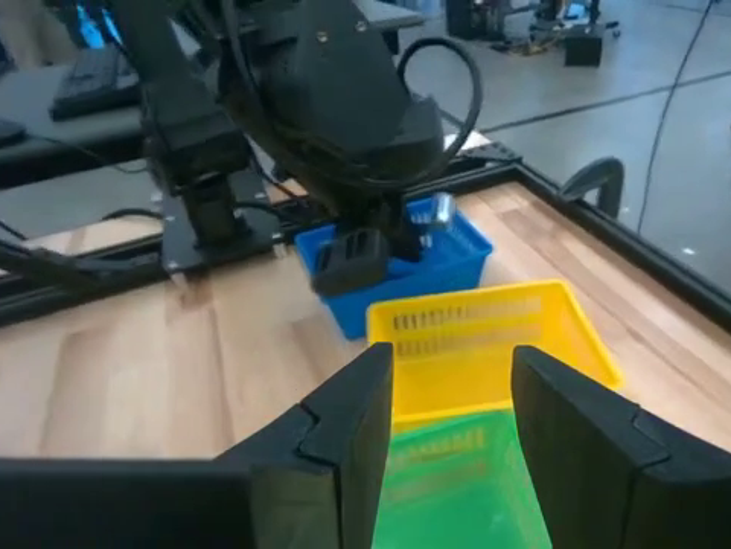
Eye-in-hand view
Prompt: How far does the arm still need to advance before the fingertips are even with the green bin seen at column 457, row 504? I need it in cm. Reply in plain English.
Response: 13.8 cm along the approach axis.

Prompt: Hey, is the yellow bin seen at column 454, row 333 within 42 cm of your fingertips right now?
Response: yes

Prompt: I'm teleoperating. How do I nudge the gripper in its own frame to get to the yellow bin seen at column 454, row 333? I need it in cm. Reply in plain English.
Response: Shift 1.9 cm right, 12.3 cm down and 25.4 cm forward.

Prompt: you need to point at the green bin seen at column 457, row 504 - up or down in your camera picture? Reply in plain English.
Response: Down, in its own frame.

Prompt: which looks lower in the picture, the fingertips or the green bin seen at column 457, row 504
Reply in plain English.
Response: In the picture, the green bin seen at column 457, row 504 appears lower than the fingertips.

